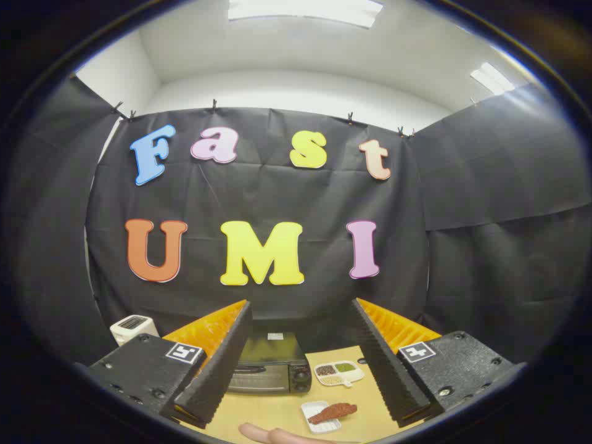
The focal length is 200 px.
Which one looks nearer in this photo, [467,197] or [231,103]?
[467,197]

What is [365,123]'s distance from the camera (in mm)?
1098

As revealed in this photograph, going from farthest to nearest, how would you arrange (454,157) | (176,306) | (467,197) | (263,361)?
(454,157)
(467,197)
(176,306)
(263,361)

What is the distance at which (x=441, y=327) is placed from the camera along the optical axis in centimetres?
69.1

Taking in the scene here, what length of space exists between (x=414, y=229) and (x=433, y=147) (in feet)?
2.113

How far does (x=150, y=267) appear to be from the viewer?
65.3cm

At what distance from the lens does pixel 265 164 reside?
0.870 m

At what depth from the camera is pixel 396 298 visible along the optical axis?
846 millimetres

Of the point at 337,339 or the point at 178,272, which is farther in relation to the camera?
the point at 337,339

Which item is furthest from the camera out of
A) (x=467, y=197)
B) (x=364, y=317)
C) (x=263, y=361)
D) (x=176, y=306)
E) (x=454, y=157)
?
(x=454, y=157)

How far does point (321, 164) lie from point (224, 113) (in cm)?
63.2

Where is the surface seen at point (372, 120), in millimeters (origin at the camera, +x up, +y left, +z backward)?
(828, -530, -1154)

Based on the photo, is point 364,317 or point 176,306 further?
point 176,306

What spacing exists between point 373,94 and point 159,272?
2.528 meters

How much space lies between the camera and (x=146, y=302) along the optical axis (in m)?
0.609

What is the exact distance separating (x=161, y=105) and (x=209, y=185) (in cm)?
151.9

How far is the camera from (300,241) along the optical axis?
2.761ft

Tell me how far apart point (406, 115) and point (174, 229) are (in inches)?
93.23

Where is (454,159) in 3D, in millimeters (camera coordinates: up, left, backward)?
(424, -912, -811)

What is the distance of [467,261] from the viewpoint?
686 millimetres

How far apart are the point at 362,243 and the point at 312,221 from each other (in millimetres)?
258

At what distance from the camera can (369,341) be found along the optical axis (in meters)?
0.088

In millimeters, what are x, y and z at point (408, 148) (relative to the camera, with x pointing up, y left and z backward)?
(585, -771, -1123)
